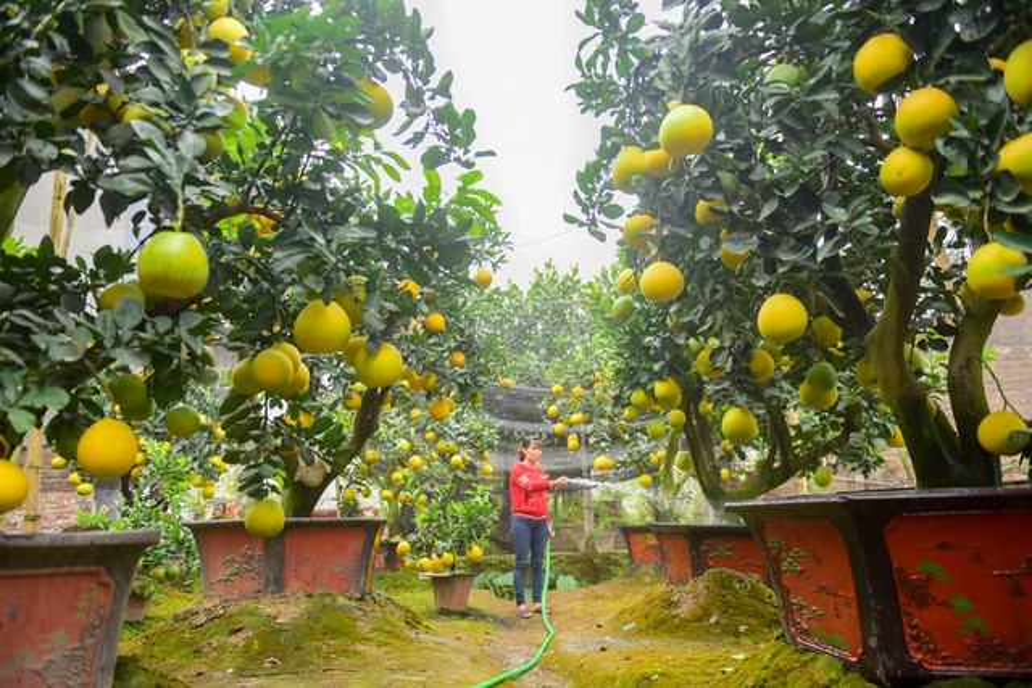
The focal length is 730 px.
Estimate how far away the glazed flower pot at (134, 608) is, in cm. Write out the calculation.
Edges: (137, 592), (128, 622)
Physical size ≈ 22.0 cm
Size in the image = sqrt((137 - 128)^2 + (622 - 592)^2) = 31 px
Depth = focal length * physical size / size in the image = 730 * 22.0 / 31 = 518.1 cm
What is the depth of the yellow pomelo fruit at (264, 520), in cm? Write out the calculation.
Edges: (244, 518), (286, 518)
Physical size ≈ 11.4 cm
Size in the image = 286 - 244 = 42 px
Depth = focal length * physical size / size in the image = 730 * 11.4 / 42 = 198.1 cm
